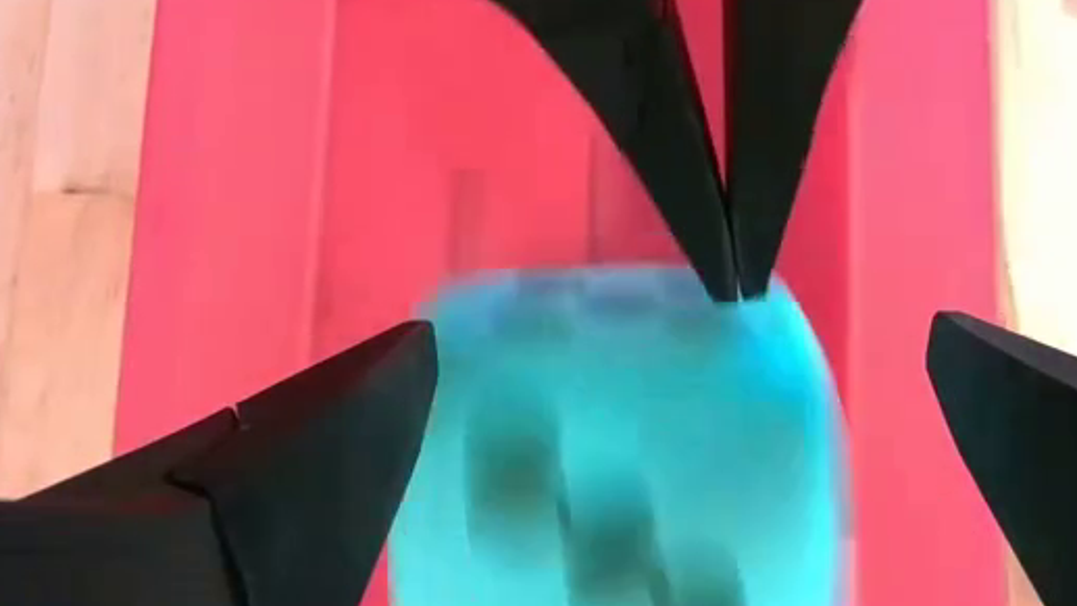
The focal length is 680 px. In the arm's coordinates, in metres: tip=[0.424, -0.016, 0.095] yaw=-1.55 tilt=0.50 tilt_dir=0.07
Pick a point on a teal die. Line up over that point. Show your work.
Teal die: at (621, 446)
Going straight down, the gripper lands at: (694, 353)
Offset right in the image ≈ -0.013 m
Offset up in the image ≈ -0.017 m
Image right, in the arm's axes = (cos(yaw), sin(yaw)) = (cos(-1.55), sin(-1.55)) = (0.021, -1.000)
Image up, in the arm's axes = (-sin(yaw), cos(yaw)) = (1.000, 0.021)
Move = offset right * image right + offset up * image up = -0.013 * (0.021, -1.000) + (-0.017) * (1.000, 0.021) = (-0.017, 0.013) m
New position = tip + move = (0.424, -0.016) + (-0.017, 0.013) = (0.407, -0.003) m
Distance to move = sqrt((-0.017)^2 + 0.013^2) = 0.021 m
Lined up before moving (within 0.02 m)? 0.021 >= 0.02, so no
